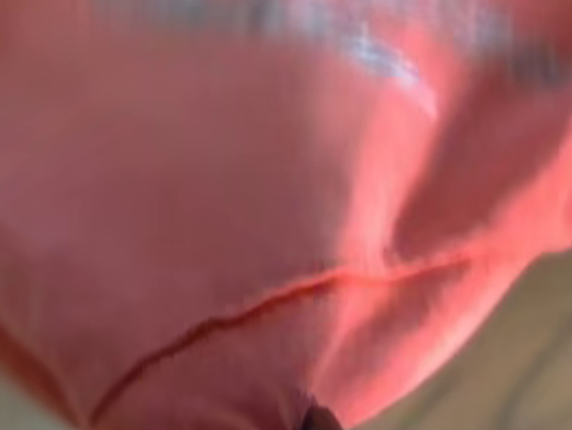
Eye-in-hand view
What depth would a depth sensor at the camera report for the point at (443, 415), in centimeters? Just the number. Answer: 45.9
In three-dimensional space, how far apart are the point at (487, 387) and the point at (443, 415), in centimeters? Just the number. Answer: 3.8
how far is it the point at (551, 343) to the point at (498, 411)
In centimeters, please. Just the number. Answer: 6.4
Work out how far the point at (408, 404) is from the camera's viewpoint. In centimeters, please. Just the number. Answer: 45.2
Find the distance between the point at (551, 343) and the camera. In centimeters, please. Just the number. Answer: 49.6
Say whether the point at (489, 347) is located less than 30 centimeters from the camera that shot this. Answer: No
